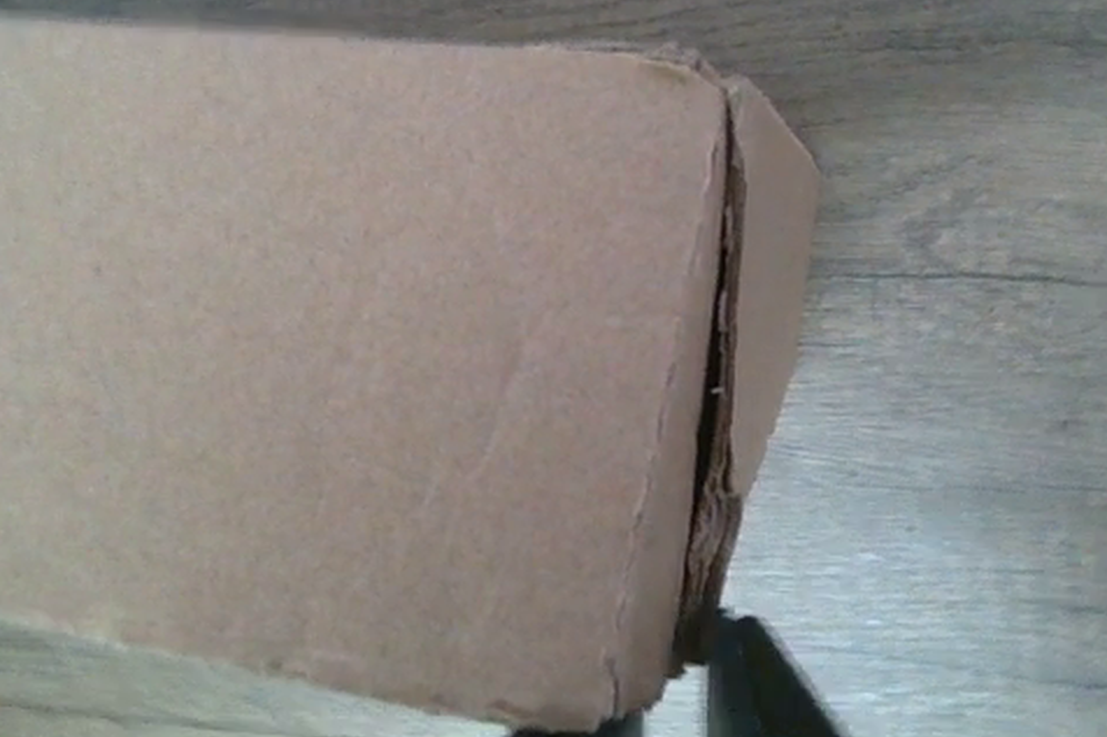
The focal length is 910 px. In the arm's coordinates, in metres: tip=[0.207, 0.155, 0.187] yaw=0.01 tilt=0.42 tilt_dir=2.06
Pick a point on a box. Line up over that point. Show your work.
Box: at (354, 366)
Where the gripper would land: (794, 421)
Gap right in the picture ≈ -0.026 m
Gap up in the picture ≈ 0.034 m
Picture right, in the arm's axes = (cos(yaw), sin(yaw)) = (cos(0.01), sin(0.01)) = (1.000, 0.010)
Picture up, in the arm's axes = (-sin(yaw), cos(yaw)) = (-0.010, 1.000)
Move = gap right * picture right + gap up * picture up = -0.026 * (1.000, 0.010) + 0.034 * (-0.010, 1.000) = (-0.026, 0.034) m
Target = tip + move = (0.207, 0.155) + (-0.026, 0.034) = (0.181, 0.189) m
Distance to move = sqrt((-0.026)^2 + 0.034^2) = 0.043 m
Lined up already (within 0.02 m)? 0.043 >= 0.02, so no
